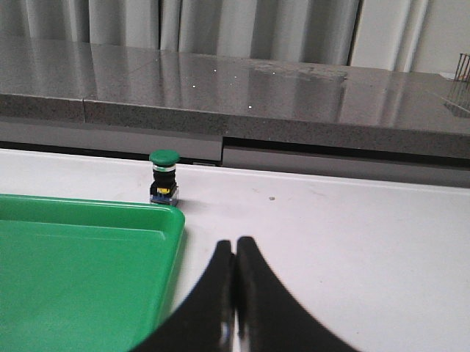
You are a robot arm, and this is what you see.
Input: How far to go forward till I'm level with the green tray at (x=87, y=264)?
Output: 0.229 metres ahead.
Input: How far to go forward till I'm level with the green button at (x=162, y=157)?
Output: 0.342 metres ahead.
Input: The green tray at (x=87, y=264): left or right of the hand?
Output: Going by the photo, left.
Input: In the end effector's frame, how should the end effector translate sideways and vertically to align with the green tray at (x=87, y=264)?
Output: To center the green tray at (x=87, y=264) on the tool axis, the gripper moves 0.158 metres to the left and 0.161 metres down.
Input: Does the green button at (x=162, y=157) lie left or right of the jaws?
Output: The answer is left.
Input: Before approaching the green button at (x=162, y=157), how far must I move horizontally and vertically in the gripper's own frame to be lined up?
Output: It's 0.093 metres to the left and 0.079 metres down in the gripper's frame.
